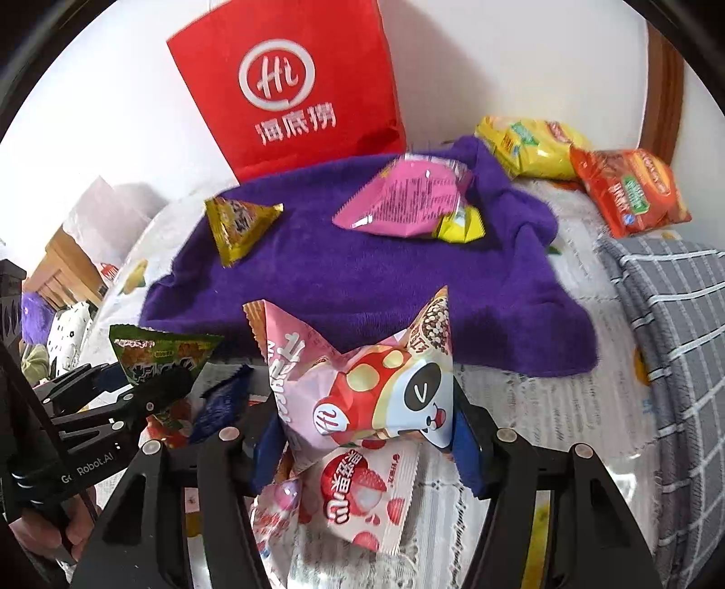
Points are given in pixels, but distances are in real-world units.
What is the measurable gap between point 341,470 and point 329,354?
0.259 ft

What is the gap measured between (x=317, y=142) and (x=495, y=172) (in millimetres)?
193

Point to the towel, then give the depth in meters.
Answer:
(363, 280), 0.213 meters

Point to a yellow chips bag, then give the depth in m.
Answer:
[530,145], 0.228 m

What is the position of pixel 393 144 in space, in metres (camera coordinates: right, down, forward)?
(0.029, -0.184, 0.272)

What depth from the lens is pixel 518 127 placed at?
23.8cm

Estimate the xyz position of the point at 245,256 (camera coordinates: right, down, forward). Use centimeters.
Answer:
(-12.6, -5.3, 26.3)

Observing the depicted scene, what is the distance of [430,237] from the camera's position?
0.682 feet

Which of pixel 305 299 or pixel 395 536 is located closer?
pixel 395 536

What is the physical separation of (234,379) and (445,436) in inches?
5.65

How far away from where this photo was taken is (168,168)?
15.42 inches

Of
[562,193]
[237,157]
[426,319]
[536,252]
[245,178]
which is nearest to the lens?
[426,319]

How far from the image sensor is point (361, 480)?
0.13 m

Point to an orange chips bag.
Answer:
(630, 190)

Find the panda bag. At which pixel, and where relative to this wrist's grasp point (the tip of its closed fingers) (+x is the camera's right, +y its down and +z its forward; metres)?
[375, 385], offset (0.001, -0.014, -0.051)

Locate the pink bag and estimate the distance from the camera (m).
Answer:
(403, 199), 0.201 m

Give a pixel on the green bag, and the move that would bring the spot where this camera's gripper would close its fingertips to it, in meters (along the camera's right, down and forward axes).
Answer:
(159, 353), offset (-0.120, -0.011, -0.005)

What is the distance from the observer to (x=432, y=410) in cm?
8.0

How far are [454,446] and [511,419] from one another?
75 millimetres

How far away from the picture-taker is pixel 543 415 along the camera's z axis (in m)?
0.13

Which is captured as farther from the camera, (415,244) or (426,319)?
(415,244)

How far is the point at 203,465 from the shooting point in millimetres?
55

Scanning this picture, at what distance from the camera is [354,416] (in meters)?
0.08
